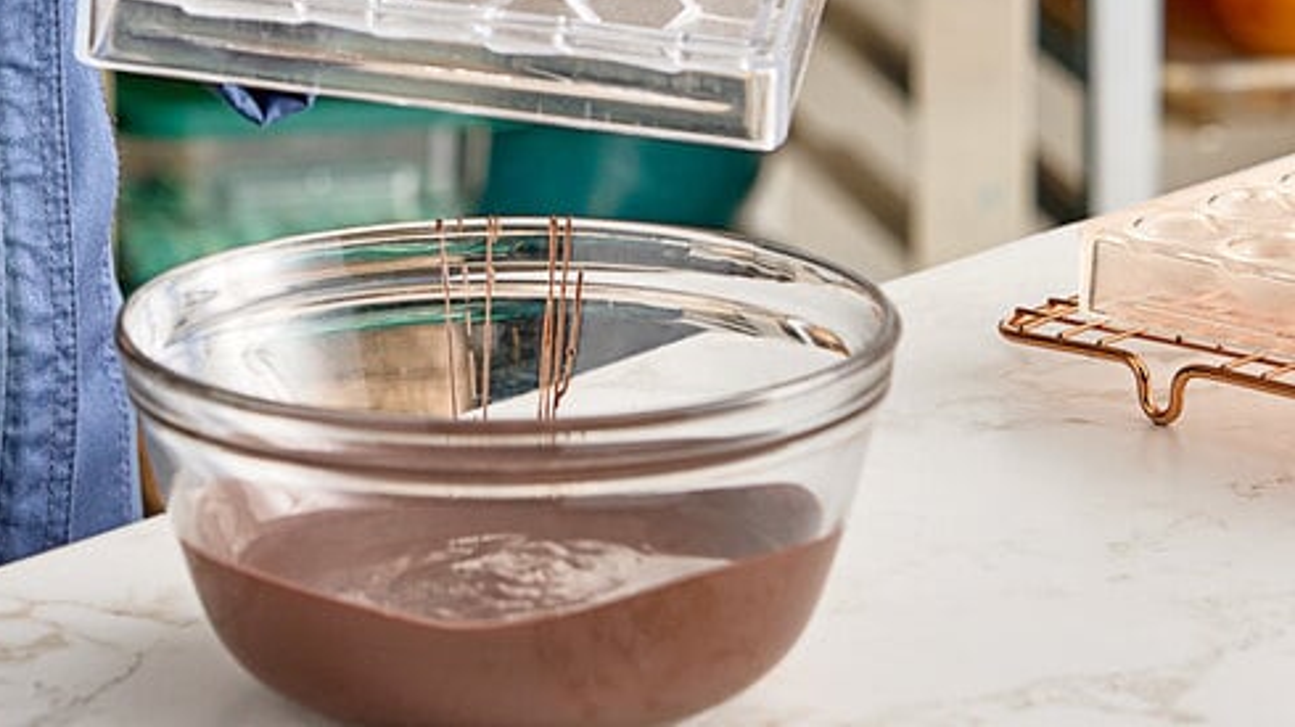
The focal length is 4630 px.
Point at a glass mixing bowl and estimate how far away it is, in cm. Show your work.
Position in the image: (506, 461)
Endpoints: (151, 461), (860, 461)
Span in pixels = 860 - 151 = 709 px
Real span ≈ 19.0 cm
Depth = focal length · real span / span in pixels = 4630 · 19.0 / 709 = 124.1 cm
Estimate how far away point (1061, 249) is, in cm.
161.4
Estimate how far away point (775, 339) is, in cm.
134.7
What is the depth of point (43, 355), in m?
1.629
